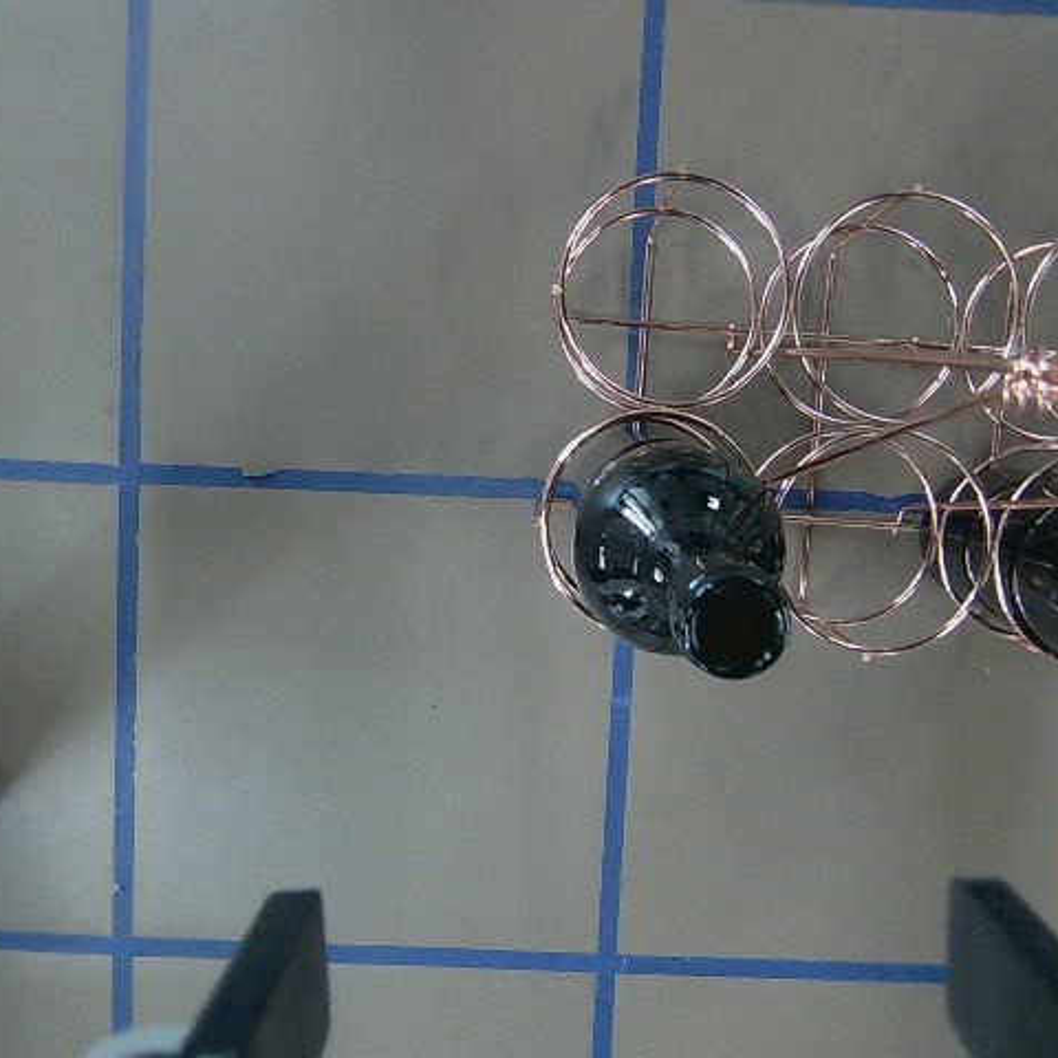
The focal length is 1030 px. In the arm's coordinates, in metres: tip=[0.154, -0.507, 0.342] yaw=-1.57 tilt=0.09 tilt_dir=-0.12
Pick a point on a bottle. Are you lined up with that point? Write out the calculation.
Bottle: at (677, 530)
Where the gripper would land: (573, 632)
Error right in the image ≈ 0.029 m
Error up in the image ≈ 0.053 m
Image right, in the arm's axes = (cos(yaw), sin(yaw)) = (cos(-1.57), sin(-1.57)) = (0.001, -1.000)
Image up, in the arm's axes = (-sin(yaw), cos(yaw)) = (1.000, 0.001)
Move = error right × image right + error up × image up = 0.029 × (0.001, -1.000) + 0.053 × (1.000, 0.001) = (0.053, -0.029) m
Goal = tip + move = (0.154, -0.507) + (0.053, -0.029) = (0.207, -0.536) m
Distance to move = √(0.053² + (-0.029)²) = 0.060 m
Lined up (within 0.02 m)? 0.060 ≥ 0.02, so no
